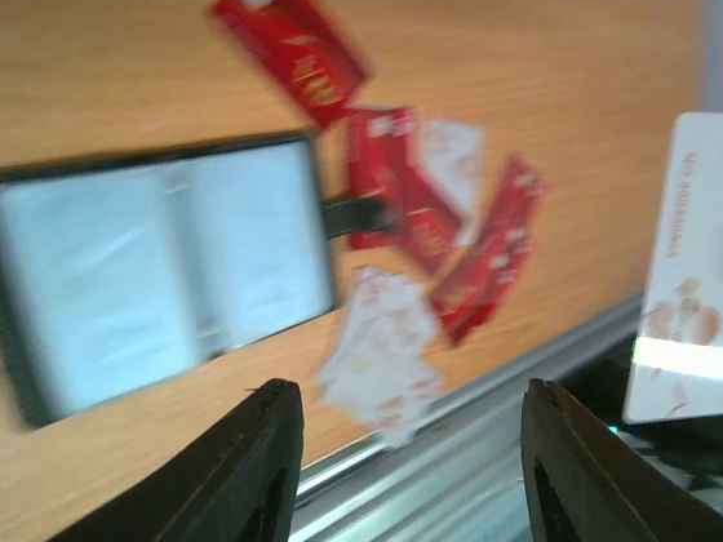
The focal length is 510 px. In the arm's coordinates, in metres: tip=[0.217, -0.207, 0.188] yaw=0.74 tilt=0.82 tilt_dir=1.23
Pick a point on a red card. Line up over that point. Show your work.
Red card: at (271, 12)
Spot straight below the gripper: (146, 273)
Error right in the image ≈ 0.066 m
Error up in the image ≈ 0.127 m
Image right, in the arm's axes = (cos(yaw), sin(yaw)) = (cos(0.74), sin(0.74)) = (0.738, 0.674)
Image up, in the arm's axes = (-sin(yaw), cos(yaw)) = (-0.674, 0.738)
Move = error right · image right + error up · image up = 0.066 · (0.738, 0.674) + 0.127 · (-0.674, 0.738) = (-0.037, 0.138) m
New position = tip + move = (0.217, -0.207) + (-0.037, 0.138) = (0.180, -0.069) m
Distance to move = √((-0.037)² + 0.138²) = 0.143 m
Lined up already (within 0.02 m)? 0.143 ≥ 0.02, so no
